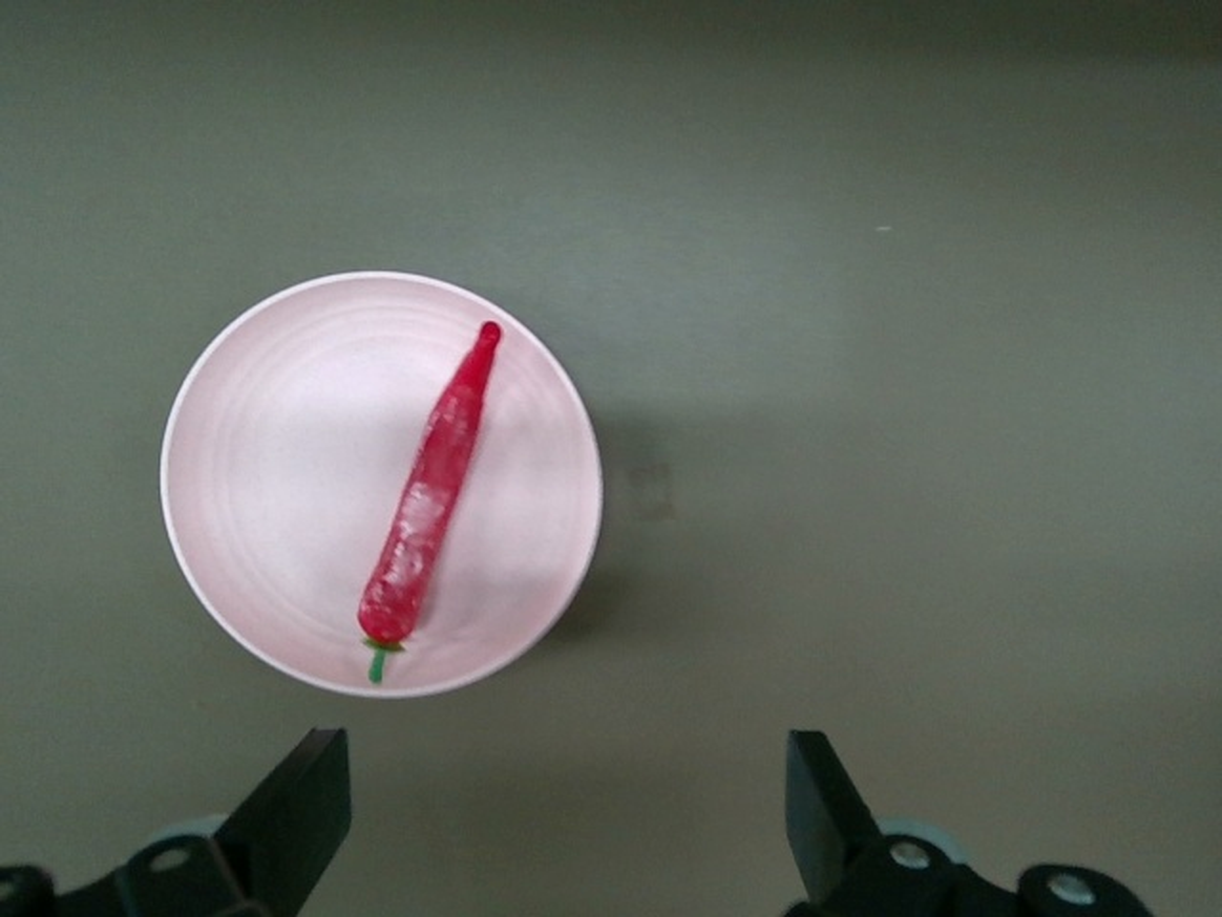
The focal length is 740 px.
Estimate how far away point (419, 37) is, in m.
0.34
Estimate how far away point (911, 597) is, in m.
0.39
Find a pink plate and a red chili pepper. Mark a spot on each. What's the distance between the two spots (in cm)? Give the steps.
Pink plate: pixel (298, 411), depth ~ 34.8 cm
Red chili pepper: pixel (392, 600), depth ~ 34.0 cm
Gap in the image plane ~ 9.9 cm
Depth gap = 34.8 - 34.0 = 0.8 cm
Total distance = sqrt(gap in the image plane**2 + depth gap**2) = sqrt(9.9**2 + 0.8**2) = 9.9 cm
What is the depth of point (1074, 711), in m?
0.41
